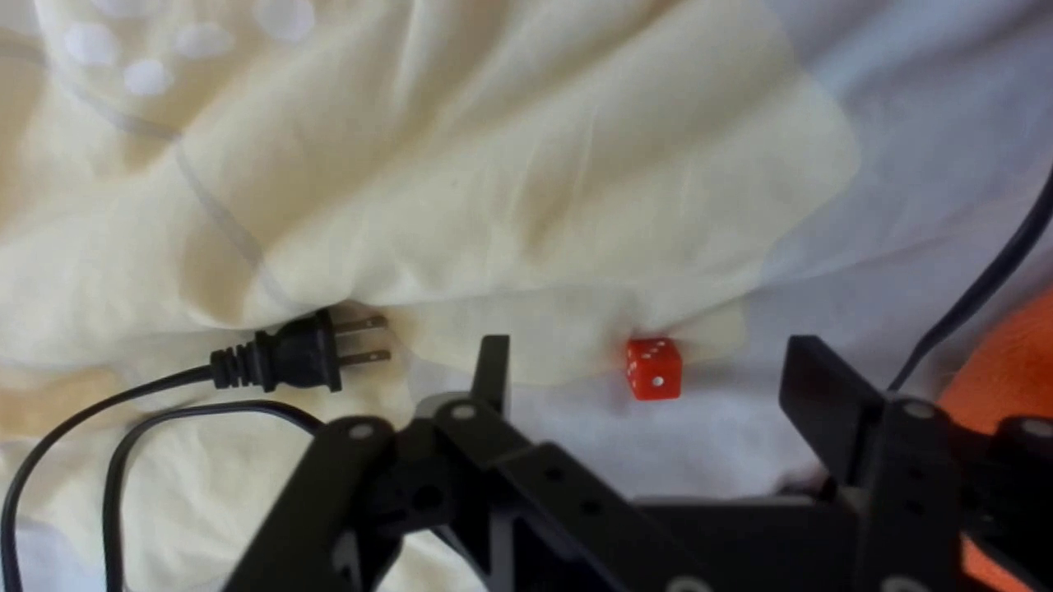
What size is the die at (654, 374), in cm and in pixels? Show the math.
Actual size ≈ 2.0 cm
Endpoints: (654, 339), (654, 400)
Apparent size = 400 − 339 = 61 px
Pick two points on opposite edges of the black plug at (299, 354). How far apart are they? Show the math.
Actual size ≈ 2.2 cm
Endpoints: (299, 319), (300, 387)
Apparent size = √((300 − 299)² + (387 − 319)²) = 68 px
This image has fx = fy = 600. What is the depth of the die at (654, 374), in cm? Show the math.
Distance from the camera = focal length × actual size / apparent size = 600 × 2.0 / 61 = 19.7 cm
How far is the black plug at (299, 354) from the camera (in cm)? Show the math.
Distance from the camera = focal length × actual size / apparent size = 600 × 2.2 / 68 = 19.4 cm
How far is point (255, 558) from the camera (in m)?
0.082
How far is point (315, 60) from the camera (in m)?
0.152
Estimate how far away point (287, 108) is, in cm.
15.5
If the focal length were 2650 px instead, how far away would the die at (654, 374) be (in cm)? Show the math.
Distance from the camera = focal length × actual size / apparent size = 2650 × 2.0 / 61 = 86.9 cm
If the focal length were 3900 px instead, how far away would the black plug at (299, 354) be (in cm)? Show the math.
Distance from the camera = focal length × actual size / apparent size = 3900 × 2.2 / 68 = 126.2 cm
